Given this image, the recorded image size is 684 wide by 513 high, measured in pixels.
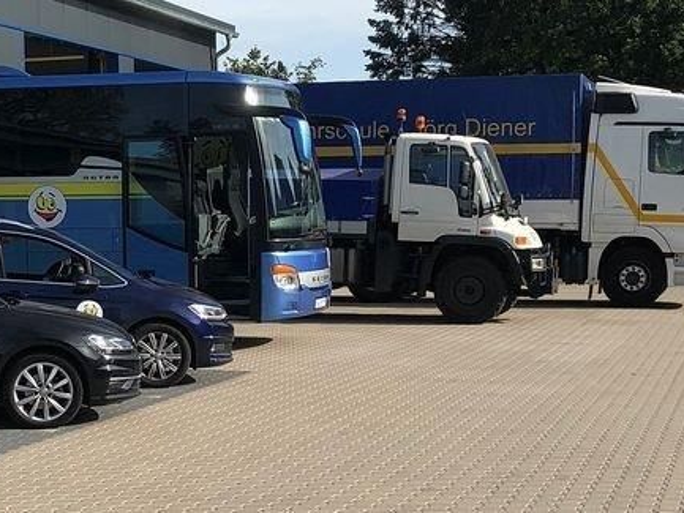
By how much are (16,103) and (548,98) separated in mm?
9362

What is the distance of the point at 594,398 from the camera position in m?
11.8

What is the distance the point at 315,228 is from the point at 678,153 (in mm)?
7933

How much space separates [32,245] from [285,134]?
4.29 metres

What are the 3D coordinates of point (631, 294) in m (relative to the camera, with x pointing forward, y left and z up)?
(22.01, -4.54, -0.60)

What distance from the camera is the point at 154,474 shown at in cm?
799

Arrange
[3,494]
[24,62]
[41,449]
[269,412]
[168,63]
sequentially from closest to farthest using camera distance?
[3,494] → [41,449] → [269,412] → [24,62] → [168,63]

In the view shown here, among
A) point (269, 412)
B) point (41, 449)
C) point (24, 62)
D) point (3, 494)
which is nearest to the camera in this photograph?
point (3, 494)

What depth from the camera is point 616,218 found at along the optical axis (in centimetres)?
2127

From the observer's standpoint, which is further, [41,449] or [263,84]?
[263,84]

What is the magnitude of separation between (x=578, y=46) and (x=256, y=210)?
78.7 ft

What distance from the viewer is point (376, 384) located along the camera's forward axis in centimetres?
1253

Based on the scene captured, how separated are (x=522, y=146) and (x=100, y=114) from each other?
28.2 feet

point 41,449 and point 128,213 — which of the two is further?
point 128,213

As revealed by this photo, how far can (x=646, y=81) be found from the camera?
36.1m

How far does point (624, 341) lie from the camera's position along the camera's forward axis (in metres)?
17.1

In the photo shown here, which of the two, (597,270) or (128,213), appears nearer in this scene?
(128,213)

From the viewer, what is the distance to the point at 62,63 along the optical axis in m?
23.8

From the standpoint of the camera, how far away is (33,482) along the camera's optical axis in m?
7.70

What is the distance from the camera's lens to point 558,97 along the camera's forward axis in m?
21.1

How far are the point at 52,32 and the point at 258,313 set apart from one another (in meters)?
9.44

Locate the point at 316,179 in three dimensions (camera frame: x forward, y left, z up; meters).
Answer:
(15.62, 0.30, 0.90)

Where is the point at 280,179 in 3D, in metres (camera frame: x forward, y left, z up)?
(14.67, 0.67, 0.84)
